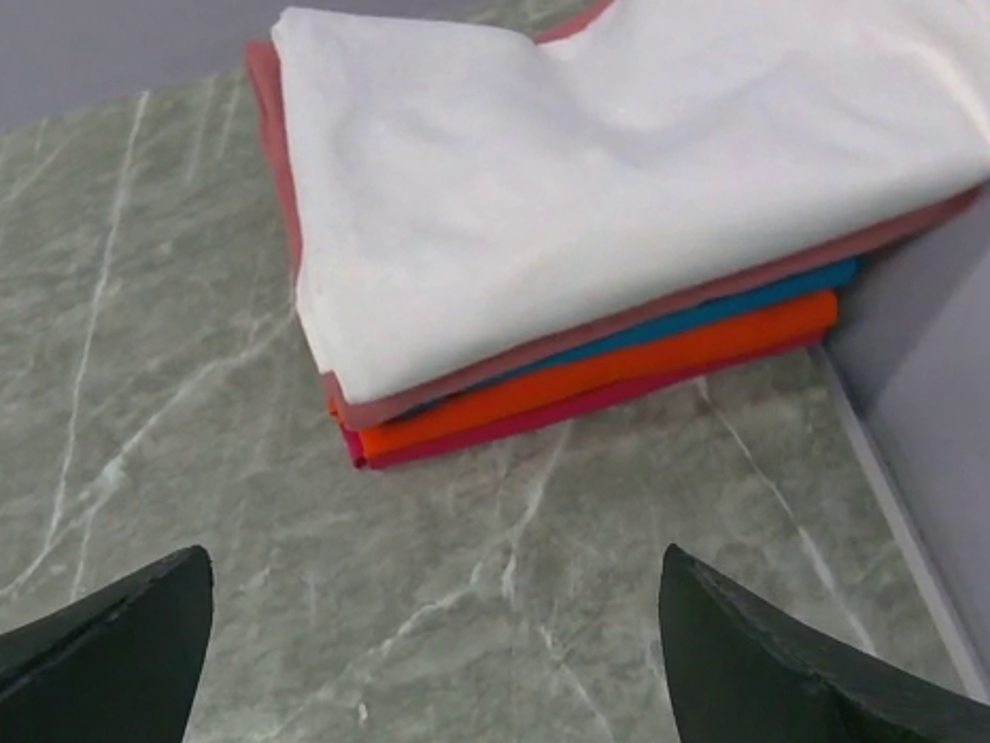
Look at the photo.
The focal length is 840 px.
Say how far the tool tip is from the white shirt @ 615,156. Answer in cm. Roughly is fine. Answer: 24 cm
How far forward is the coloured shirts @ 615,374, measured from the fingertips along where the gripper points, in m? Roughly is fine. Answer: 0.20 m
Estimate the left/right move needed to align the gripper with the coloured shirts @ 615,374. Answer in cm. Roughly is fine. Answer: right: 8 cm
